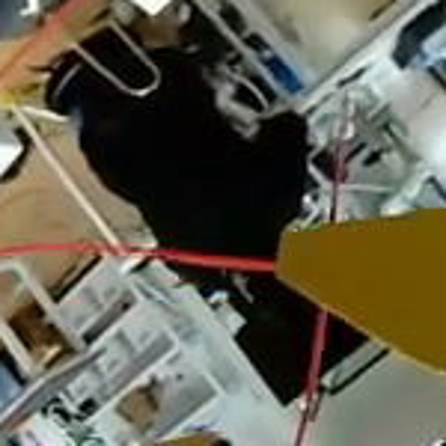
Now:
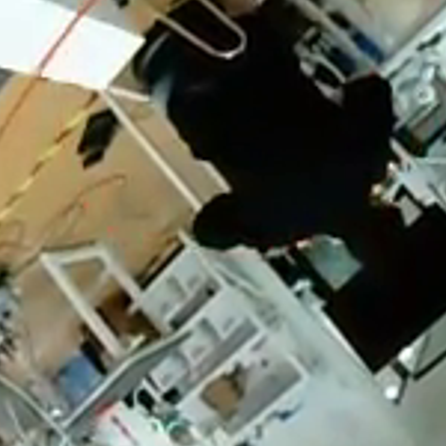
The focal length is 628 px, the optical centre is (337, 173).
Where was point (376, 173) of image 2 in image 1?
[290, 211]
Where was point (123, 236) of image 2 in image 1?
[38, 248]
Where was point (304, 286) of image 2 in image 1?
[221, 298]
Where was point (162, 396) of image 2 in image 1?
[77, 408]
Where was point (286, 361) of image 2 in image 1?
[202, 376]
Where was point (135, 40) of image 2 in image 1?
[11, 149]
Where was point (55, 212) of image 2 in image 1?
out of view
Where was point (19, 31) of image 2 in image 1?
out of view
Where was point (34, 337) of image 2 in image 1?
out of view
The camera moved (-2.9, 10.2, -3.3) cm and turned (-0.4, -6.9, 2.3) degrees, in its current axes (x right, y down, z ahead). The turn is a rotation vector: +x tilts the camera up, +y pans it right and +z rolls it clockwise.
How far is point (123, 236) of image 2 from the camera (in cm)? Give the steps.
Match in image 1: (38, 248)
Lens distortion: too large to triangulate
Depth ≈ 373.0 cm
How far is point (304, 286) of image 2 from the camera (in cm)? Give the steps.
Match in image 1: (221, 298)
Lens distortion: small
With the camera's turn undone = (221, 298) rotated by (0.4, 6.9, -2.3) degrees = (303, 295)
Shift in y = 295 − 286 = 9 px, too small to triangulate
Depth ≈ 621.0 cm
